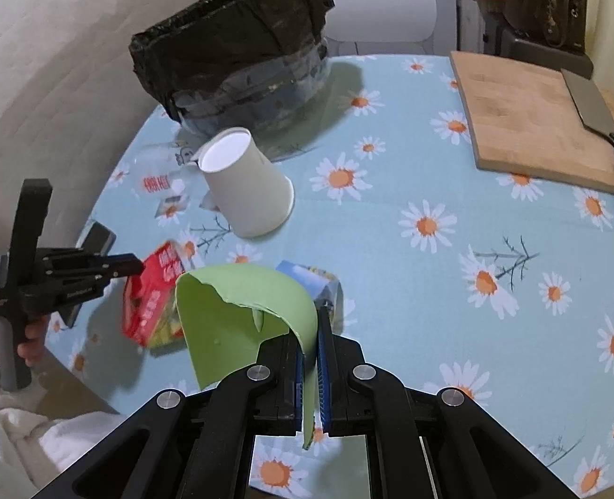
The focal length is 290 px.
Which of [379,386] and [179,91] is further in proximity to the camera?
[179,91]

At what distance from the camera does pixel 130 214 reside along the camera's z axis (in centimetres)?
37.3

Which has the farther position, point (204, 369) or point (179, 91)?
point (179, 91)

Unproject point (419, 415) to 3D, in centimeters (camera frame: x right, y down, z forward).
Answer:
(3.0, 4.4, 6.4)

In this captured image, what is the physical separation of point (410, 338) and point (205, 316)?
15.9 centimetres

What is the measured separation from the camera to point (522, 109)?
0.258 m

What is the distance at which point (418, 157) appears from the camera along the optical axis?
0.935 ft

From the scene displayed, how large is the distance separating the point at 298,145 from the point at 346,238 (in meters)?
0.144

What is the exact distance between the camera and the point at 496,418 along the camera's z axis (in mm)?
162

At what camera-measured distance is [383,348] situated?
8.47 inches

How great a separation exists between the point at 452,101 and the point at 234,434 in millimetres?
406

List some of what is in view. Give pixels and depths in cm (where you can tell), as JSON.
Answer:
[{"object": "tipped white paper cup", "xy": [246, 186], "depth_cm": 24.0}, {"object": "black-lined bin", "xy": [232, 48], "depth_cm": 22.0}, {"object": "curled green sheet", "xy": [232, 312]}]

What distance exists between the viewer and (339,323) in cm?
23.3

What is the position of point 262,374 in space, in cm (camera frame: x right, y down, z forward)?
(-1.2, 3.5, 7.6)

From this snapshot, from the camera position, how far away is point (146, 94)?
524 millimetres

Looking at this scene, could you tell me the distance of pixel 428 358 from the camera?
0.201 m

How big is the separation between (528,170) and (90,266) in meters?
0.471

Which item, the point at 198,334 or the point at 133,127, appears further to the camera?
the point at 133,127
